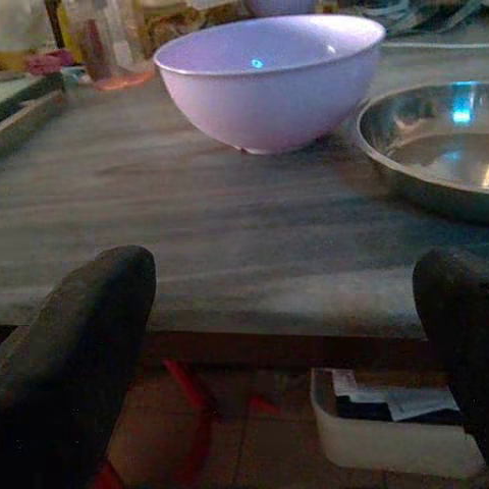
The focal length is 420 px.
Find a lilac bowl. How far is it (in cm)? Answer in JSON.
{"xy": [268, 76], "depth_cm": 19.9}
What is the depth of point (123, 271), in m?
0.08
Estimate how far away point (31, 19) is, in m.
0.46
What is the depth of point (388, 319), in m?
0.15
